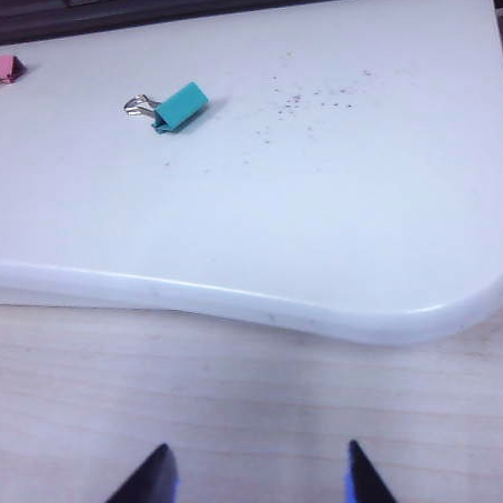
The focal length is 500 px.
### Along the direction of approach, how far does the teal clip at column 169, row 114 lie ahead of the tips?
17.3 centimeters.

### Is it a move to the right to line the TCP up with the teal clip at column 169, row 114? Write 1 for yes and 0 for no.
0

